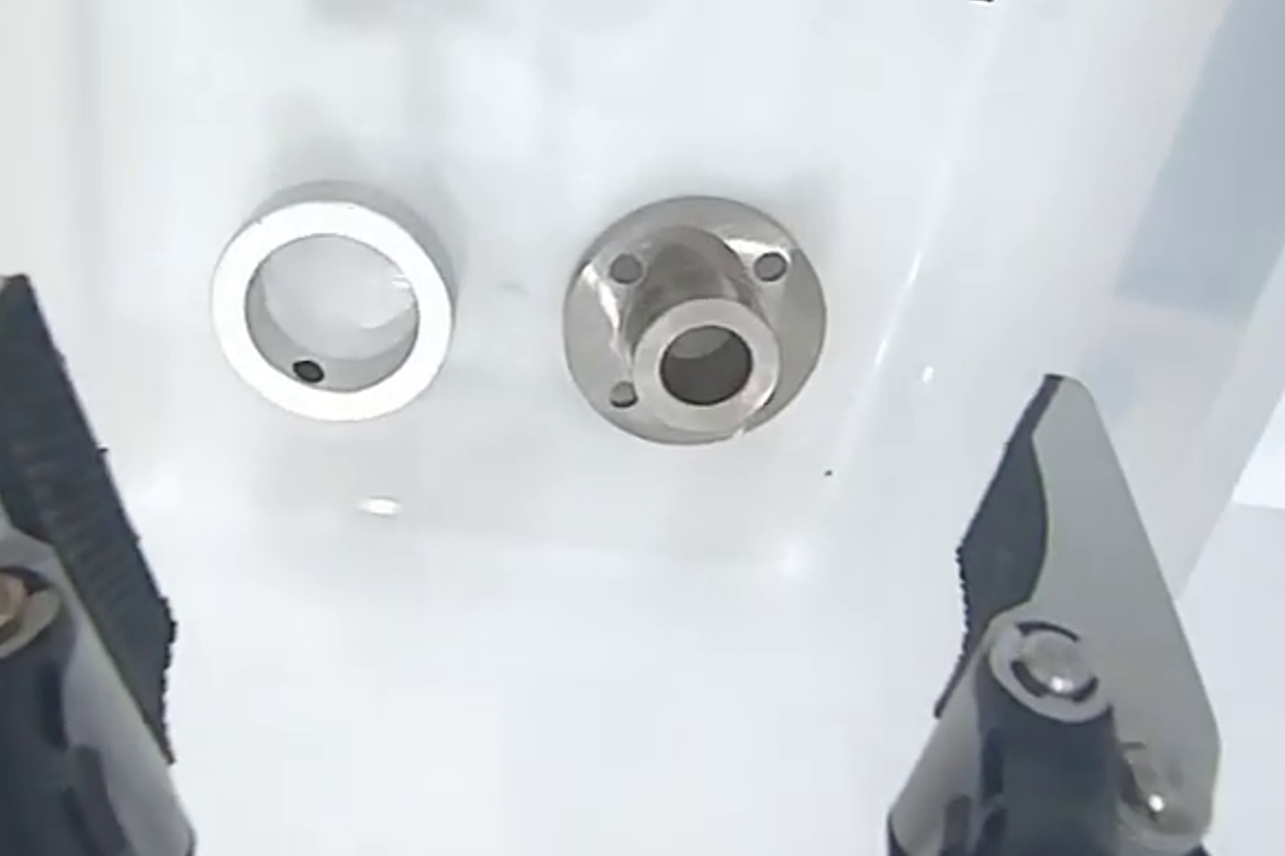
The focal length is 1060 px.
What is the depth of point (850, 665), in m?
0.278
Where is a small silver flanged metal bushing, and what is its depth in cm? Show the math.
Position in the image: (698, 315)
Edges: (564, 320), (824, 320)
Size in pixels = 824 − 564 = 260 px
Physical size ≈ 5.5 cm
Depth = focal length × physical size ÷ size in pixels = 1060 × 5.5 ÷ 260 = 22.4 cm
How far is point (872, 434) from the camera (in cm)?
24.6
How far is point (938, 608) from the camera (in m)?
0.269
